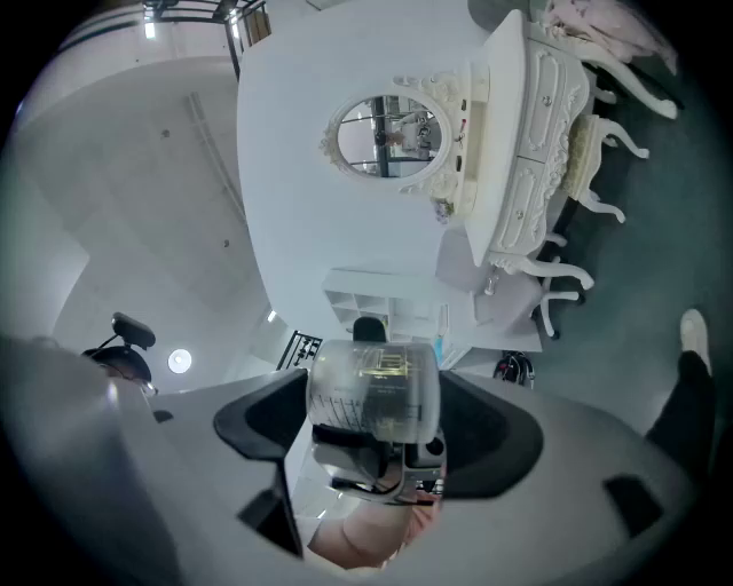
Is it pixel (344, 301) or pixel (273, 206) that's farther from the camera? pixel (344, 301)
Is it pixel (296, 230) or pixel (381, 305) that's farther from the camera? pixel (381, 305)
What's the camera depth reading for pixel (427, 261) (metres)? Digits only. 1.30
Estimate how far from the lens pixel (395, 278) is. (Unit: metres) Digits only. 1.49
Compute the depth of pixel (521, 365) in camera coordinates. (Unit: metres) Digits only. 1.07
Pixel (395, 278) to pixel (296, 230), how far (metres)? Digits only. 0.97
